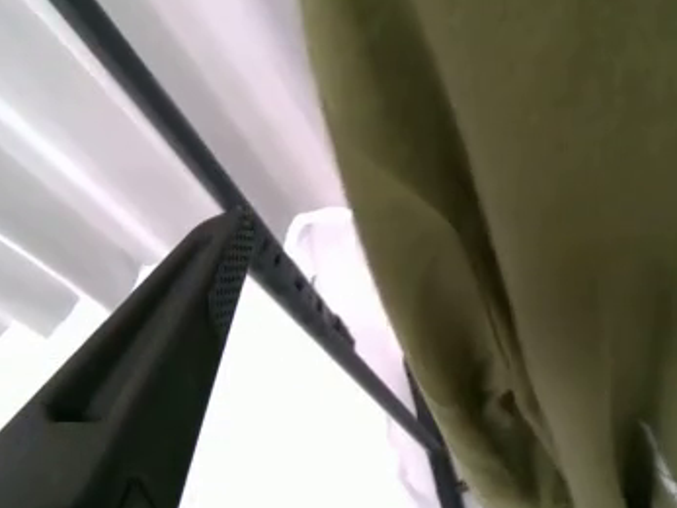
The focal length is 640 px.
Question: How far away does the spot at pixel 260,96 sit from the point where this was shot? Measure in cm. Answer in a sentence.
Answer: Looking through the camera, the spot at pixel 260,96 is about 123cm away.

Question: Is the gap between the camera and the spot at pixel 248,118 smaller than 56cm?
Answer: Nope

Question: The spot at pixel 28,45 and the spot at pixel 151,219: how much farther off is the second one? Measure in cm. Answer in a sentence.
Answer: The distance from the camera to the spot at pixel 151,219 exceeds that to the spot at pixel 28,45 by 37cm.

